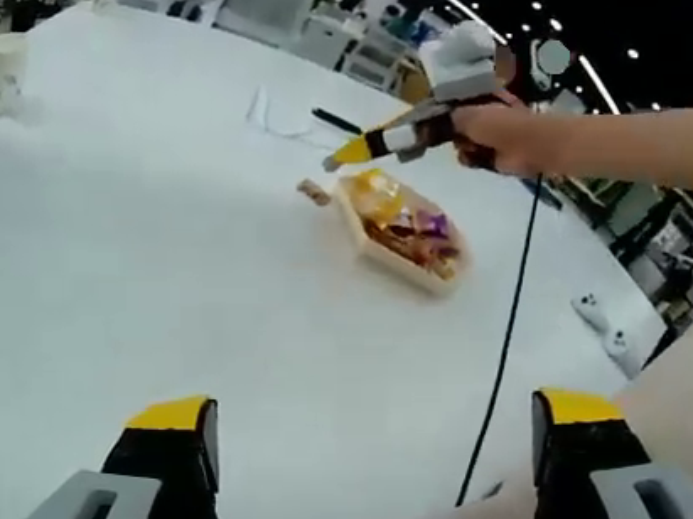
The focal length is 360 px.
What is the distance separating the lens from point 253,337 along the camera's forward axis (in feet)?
0.885

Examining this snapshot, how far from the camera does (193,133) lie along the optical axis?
419mm

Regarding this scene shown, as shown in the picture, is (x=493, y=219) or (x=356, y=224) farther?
(x=493, y=219)

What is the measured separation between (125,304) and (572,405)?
270 mm

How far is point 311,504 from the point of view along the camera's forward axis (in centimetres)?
19.4

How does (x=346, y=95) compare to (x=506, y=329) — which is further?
(x=346, y=95)

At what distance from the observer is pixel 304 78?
843 mm

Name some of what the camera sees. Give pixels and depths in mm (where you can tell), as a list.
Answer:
- clear container (405, 228)
- white table (75, 256): 223 mm

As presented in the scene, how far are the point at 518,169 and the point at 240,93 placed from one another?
501 mm

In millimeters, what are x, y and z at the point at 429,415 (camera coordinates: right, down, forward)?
(72, 141, 294)

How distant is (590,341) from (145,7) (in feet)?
7.474

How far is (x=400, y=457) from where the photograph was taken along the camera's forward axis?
25.0cm

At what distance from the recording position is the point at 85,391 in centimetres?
16.9

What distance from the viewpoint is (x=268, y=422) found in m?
0.225

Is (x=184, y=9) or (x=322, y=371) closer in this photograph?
(x=322, y=371)

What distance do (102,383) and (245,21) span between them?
181.5 centimetres

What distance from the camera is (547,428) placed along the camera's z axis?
80mm

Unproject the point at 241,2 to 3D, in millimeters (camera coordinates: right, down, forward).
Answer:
(-532, -1224, 1348)
